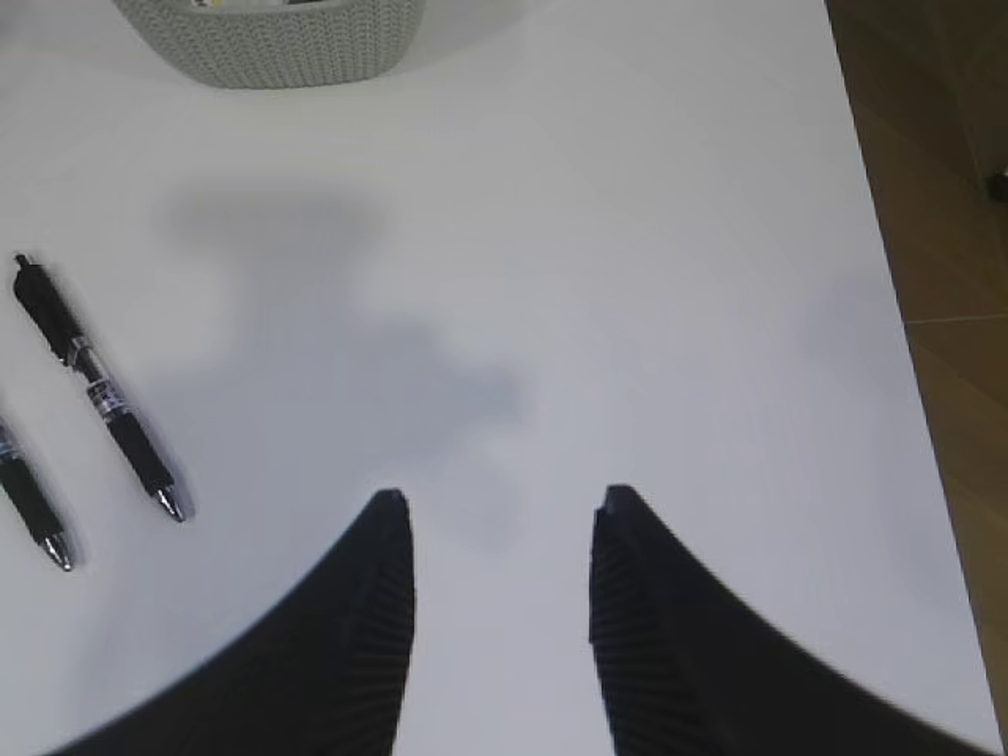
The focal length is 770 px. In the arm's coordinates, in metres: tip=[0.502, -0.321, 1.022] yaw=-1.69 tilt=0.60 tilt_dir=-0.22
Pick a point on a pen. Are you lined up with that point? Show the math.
Pen: at (37, 292)
Where the gripper would land, going straight down: (455, 492)
Error right in the picture ≈ -0.189 m
Error up in the picture ≈ 0.092 m
Picture right, in the arm's axes = (cos(yaw), sin(yaw)) = (cos(-1.69), sin(-1.69)) = (-0.119, -0.993)
Picture up, in the arm's axes = (-sin(yaw), cos(yaw)) = (0.993, -0.119)
Move = error right * picture right + error up * picture up = -0.189 * (-0.119, -0.993) + 0.092 * (0.993, -0.119) = (0.114, 0.177) m
Goal = tip + move = (0.502, -0.321) + (0.114, 0.177) = (0.616, -0.144) m
Length of the move = sqrt(0.114^2 + 0.177^2) = 0.211 m
Lined up (within 0.02 m)? 0.211 >= 0.02, so no
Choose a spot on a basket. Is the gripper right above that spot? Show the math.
Basket: at (326, 40)
Where the gripper would land, going straight down: (455, 492)
Error right in the picture ≈ -0.060 m
Error up in the picture ≈ 0.204 m
Picture right, in the arm's axes = (cos(yaw), sin(yaw)) = (cos(-1.69), sin(-1.69)) = (-0.119, -0.993)
Picture up, in the arm's axes = (-sin(yaw), cos(yaw)) = (0.993, -0.119)
Move = error right * picture right + error up * picture up = -0.060 * (-0.119, -0.993) + 0.204 * (0.993, -0.119) = (0.210, 0.035) m
Goal = tip + move = (0.502, -0.321) + (0.210, 0.035) = (0.712, -0.286) m
Length of the move = sqrt(0.210^2 + 0.035^2) = 0.213 m
Lined up (within 0.02 m)? 0.213 >= 0.02, so no
